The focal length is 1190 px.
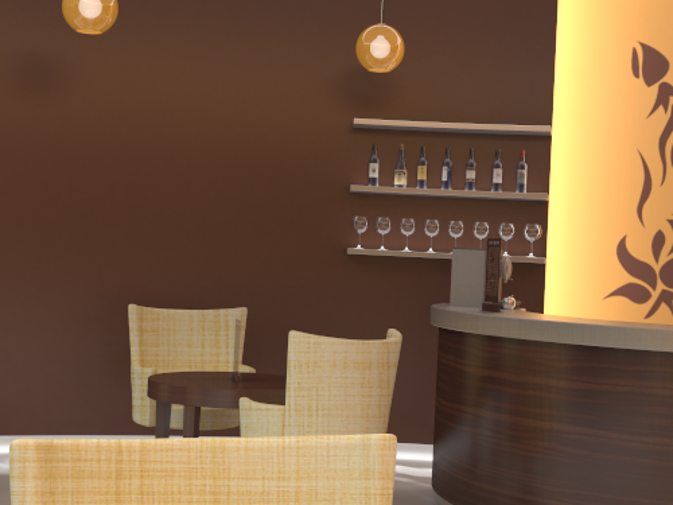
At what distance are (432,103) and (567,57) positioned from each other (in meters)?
1.31

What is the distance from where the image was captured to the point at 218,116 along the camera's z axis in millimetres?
8073

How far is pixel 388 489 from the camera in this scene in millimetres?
2289

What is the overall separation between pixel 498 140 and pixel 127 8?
2647mm

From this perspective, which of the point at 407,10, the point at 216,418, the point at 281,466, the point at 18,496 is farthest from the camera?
the point at 407,10

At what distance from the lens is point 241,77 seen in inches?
319

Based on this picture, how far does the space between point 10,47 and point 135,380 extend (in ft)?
7.94

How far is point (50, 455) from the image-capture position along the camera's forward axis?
210 cm

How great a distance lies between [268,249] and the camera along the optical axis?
320 inches

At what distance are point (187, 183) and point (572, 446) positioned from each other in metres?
3.51

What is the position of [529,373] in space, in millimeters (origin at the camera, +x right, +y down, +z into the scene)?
(931, 584, 5751)

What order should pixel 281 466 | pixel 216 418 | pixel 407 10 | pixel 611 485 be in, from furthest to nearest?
pixel 407 10 > pixel 216 418 > pixel 611 485 > pixel 281 466

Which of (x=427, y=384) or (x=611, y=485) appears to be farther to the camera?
(x=427, y=384)

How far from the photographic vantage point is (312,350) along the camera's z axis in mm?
5262

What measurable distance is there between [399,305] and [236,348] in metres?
2.11

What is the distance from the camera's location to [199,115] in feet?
26.4

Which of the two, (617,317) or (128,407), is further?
(617,317)

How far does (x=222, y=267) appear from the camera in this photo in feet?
26.5

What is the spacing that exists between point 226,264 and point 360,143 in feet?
4.04

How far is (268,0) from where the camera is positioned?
813 cm

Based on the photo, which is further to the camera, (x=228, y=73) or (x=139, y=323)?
(x=228, y=73)

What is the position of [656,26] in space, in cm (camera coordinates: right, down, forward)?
(231, -164, 859)

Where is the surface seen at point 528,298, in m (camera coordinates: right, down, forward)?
(1.30, 0.31, 8.09)
